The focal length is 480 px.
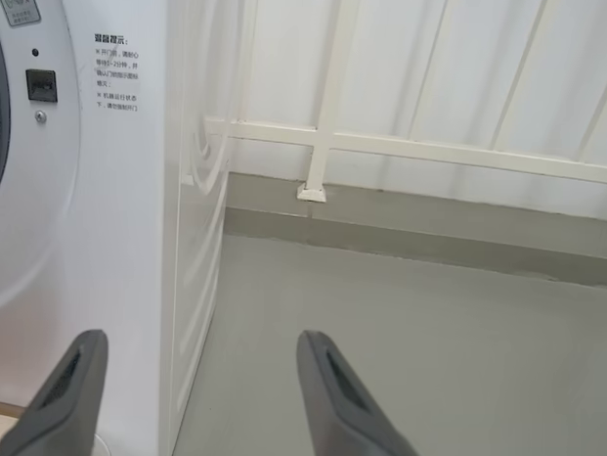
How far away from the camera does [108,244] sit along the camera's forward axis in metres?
0.348

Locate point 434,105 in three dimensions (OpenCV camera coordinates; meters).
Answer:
(0.285, -0.277, 1.221)

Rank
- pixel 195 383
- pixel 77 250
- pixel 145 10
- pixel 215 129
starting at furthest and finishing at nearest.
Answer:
pixel 195 383 → pixel 215 129 → pixel 77 250 → pixel 145 10

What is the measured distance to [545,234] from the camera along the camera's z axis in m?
1.278

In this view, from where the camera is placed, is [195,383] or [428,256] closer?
[195,383]

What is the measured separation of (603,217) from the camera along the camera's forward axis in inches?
55.04

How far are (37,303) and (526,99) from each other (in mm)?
1152

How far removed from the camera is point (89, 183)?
0.327 metres

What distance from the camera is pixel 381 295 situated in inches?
40.03

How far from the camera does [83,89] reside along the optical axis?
299 mm

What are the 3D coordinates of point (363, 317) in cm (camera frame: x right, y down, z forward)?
(10.4, 16.7, 93.3)

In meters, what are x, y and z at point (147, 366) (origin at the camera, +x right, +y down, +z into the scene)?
(-0.137, 0.123, 0.403)

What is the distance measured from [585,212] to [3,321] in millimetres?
1394

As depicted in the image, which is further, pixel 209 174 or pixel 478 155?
pixel 478 155

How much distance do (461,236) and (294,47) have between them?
0.563m

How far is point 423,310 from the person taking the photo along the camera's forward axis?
990mm

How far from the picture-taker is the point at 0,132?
0.324m

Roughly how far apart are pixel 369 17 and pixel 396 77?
14.5 cm

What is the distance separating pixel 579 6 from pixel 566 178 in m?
0.399

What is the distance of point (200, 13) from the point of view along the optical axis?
0.368 metres

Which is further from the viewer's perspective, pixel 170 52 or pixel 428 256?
pixel 428 256

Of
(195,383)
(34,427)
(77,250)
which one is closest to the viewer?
(34,427)

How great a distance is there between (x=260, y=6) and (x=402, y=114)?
0.408m
